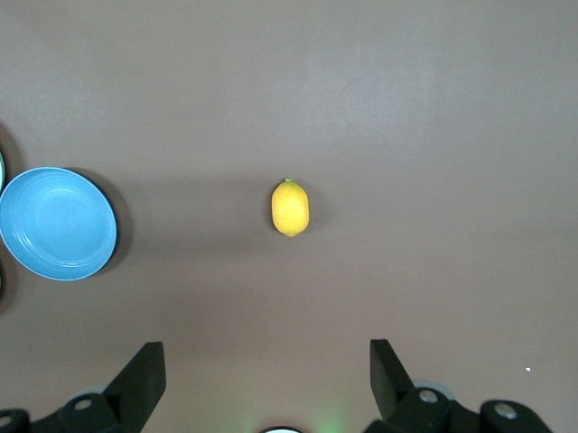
Is the lemon too broad to fit between fingers with a 4 centimetres opening?
Yes.
Horizontally speaking, does the blue plate at pixel (57, 218) need to move left or right to be in the middle of the image?
Right.
Which 3D move takes the lemon at pixel (290, 203) to the blue plate at pixel (57, 218), stated as camera left/right, up/down and forward/back distances? Measure in cm.
Left: 40.1 centimetres, down: 2.4 centimetres and forward: 5.7 centimetres.
